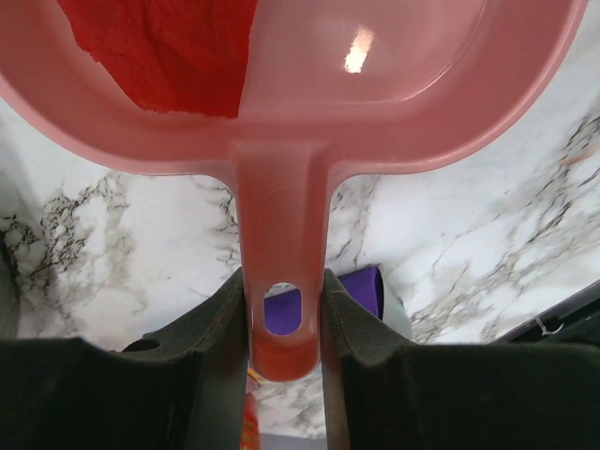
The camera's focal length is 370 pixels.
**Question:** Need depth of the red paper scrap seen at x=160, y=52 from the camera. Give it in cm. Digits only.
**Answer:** 10.2

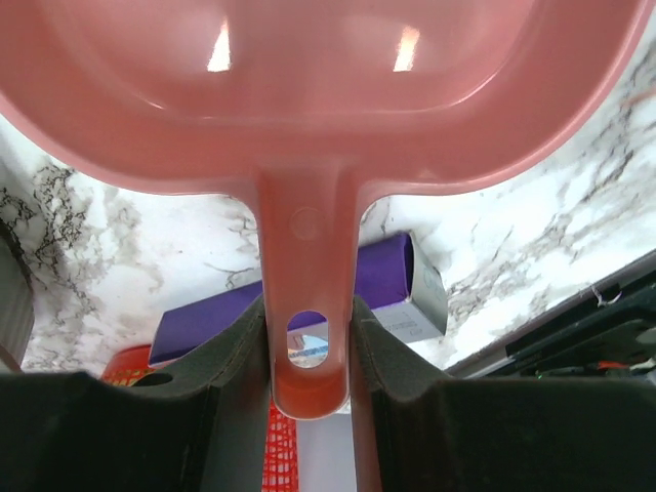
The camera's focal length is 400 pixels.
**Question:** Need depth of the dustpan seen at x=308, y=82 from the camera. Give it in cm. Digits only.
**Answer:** 11.9

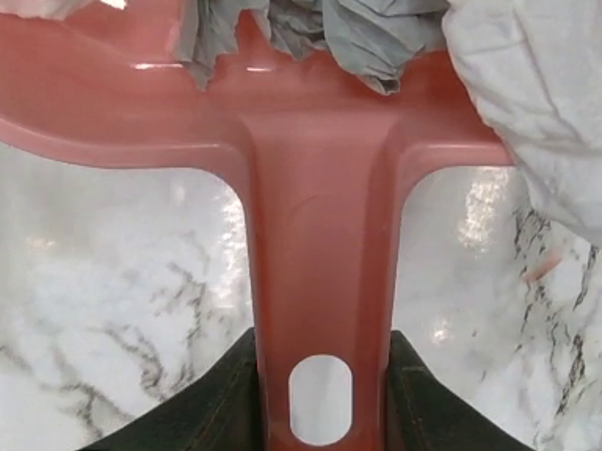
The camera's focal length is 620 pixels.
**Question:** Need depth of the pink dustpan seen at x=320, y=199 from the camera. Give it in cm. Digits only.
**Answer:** 10.7

